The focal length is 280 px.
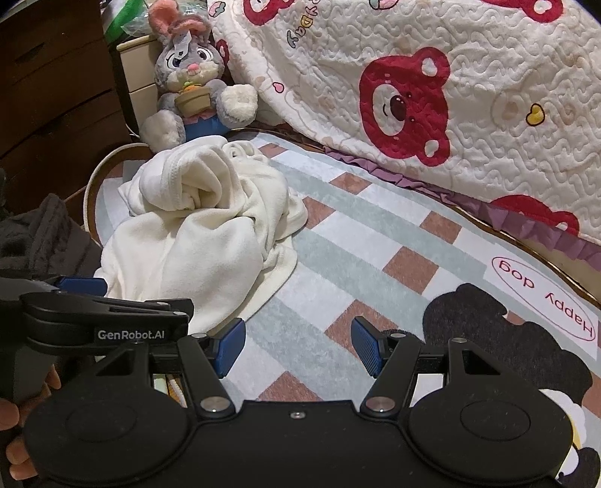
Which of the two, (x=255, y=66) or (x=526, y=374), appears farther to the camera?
(x=255, y=66)

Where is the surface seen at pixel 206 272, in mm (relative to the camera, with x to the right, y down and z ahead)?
(-104, 15, 302)

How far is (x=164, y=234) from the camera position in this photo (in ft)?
1.12

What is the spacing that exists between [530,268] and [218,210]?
537mm

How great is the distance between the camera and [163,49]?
21.67 inches

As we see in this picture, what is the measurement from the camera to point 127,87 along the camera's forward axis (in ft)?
1.95

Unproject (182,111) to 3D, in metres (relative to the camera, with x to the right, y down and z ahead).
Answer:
(-0.292, -0.371, 0.589)

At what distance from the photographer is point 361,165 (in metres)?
0.60

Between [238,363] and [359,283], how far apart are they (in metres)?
0.20

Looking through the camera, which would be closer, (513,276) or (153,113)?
(513,276)

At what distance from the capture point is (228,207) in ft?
1.26

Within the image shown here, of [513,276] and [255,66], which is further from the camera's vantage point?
[255,66]

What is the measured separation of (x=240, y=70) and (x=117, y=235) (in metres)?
0.60

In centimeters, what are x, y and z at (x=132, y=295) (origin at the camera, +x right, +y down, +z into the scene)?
(-19.7, 4.3, 28.8)

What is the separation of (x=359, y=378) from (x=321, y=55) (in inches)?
25.30

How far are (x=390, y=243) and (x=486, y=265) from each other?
6.94 inches

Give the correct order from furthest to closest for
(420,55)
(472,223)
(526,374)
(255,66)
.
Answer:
(255,66)
(472,223)
(420,55)
(526,374)

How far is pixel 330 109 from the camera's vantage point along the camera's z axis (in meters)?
0.60

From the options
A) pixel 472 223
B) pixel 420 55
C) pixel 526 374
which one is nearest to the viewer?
pixel 526 374

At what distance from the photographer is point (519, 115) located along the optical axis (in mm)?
309

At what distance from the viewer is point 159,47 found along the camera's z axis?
578mm

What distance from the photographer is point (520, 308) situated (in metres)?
0.33

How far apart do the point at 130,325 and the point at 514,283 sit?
19.92 inches
